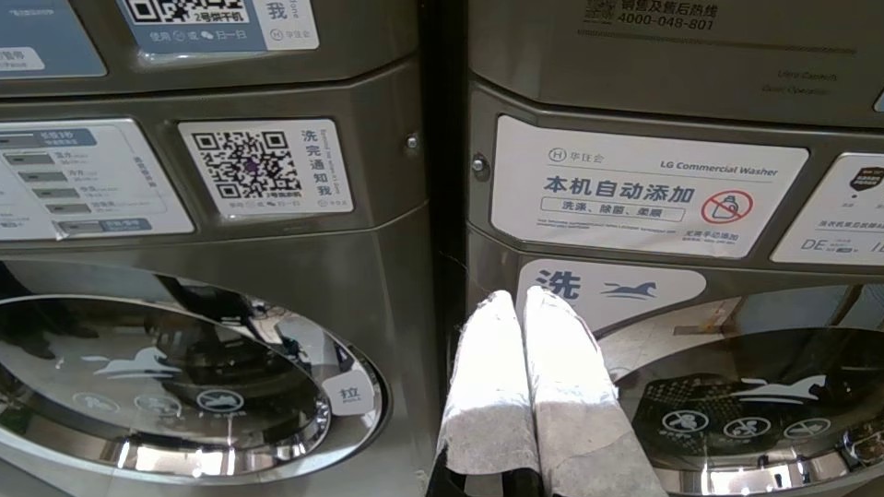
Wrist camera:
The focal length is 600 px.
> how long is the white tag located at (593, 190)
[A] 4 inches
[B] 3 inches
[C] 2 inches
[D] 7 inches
D
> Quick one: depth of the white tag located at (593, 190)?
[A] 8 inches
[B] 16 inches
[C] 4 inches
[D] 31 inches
B
